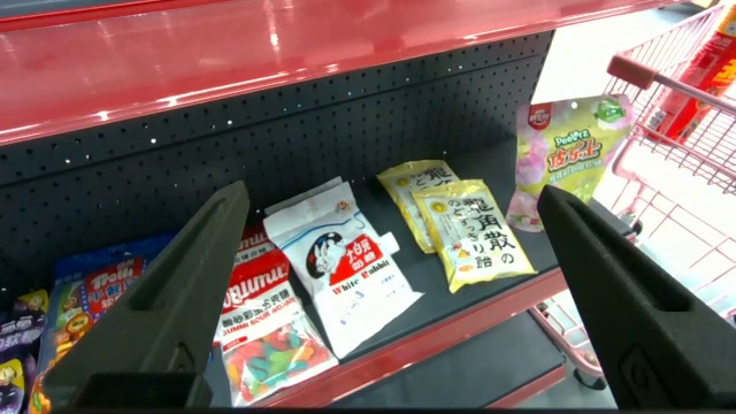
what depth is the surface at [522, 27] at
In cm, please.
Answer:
The camera is 20.0 cm from the surface at [522, 27].
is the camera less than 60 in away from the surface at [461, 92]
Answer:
Yes.
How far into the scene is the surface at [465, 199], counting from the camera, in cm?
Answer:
The camera is 61.8 cm from the surface at [465, 199].
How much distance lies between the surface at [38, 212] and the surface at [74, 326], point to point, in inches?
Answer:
Just about 6.1 in.
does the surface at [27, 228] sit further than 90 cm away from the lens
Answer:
No.
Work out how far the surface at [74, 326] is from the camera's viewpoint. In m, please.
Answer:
The camera is 0.457 m from the surface at [74, 326].
